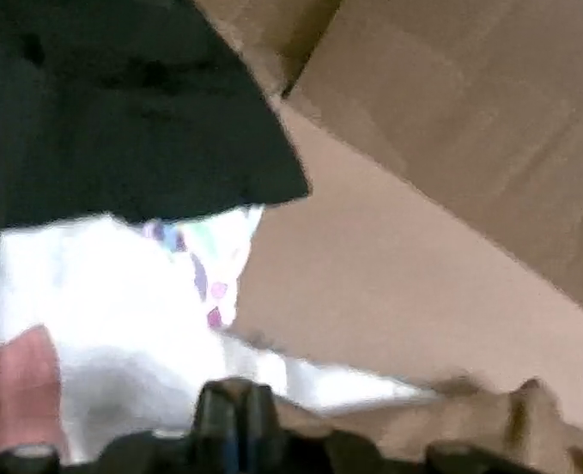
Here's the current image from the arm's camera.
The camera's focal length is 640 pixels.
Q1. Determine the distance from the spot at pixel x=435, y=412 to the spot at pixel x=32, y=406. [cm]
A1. 17.2 cm

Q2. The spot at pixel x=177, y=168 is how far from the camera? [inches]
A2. 10.1 in

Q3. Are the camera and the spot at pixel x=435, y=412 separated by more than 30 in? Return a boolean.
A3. false

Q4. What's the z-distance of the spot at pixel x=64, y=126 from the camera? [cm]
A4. 21.0 cm

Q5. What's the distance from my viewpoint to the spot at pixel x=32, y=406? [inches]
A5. 6.2 in

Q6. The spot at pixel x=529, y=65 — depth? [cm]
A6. 33.5 cm

